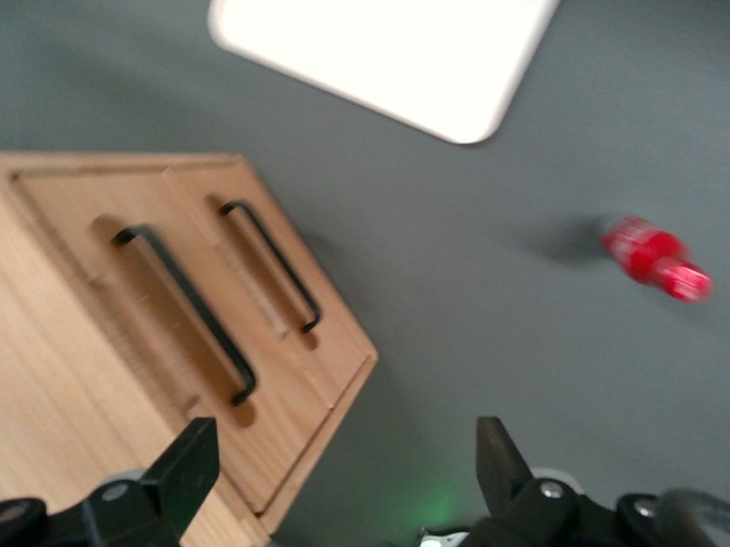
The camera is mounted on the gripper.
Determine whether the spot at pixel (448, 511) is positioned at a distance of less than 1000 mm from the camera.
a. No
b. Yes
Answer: b.
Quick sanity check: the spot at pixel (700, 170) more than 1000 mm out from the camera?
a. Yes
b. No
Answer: b.
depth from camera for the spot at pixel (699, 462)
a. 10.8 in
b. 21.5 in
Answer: b.
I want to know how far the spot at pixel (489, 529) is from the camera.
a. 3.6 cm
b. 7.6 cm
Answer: b.
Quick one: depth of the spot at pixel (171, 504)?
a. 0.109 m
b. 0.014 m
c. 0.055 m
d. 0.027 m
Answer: a.
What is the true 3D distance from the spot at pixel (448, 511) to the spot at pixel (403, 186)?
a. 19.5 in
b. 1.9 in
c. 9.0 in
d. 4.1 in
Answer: a.
